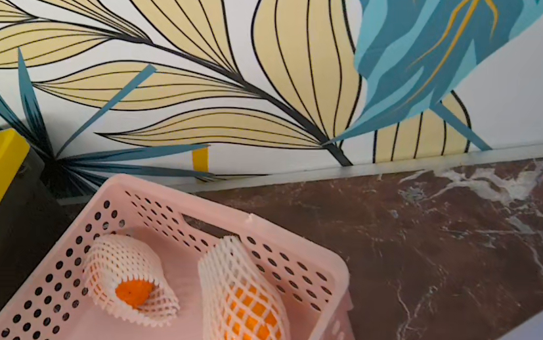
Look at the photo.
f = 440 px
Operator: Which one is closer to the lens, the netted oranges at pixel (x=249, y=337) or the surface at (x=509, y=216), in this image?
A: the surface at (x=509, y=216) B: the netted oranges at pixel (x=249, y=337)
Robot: B: the netted oranges at pixel (x=249, y=337)
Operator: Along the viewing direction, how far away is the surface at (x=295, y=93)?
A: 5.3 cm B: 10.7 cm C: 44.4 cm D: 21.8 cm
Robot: C: 44.4 cm
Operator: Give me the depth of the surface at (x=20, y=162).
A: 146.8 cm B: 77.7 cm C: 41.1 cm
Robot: C: 41.1 cm
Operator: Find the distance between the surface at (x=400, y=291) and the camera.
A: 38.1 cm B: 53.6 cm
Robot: A: 38.1 cm
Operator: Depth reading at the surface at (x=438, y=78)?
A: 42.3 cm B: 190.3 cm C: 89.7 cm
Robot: A: 42.3 cm
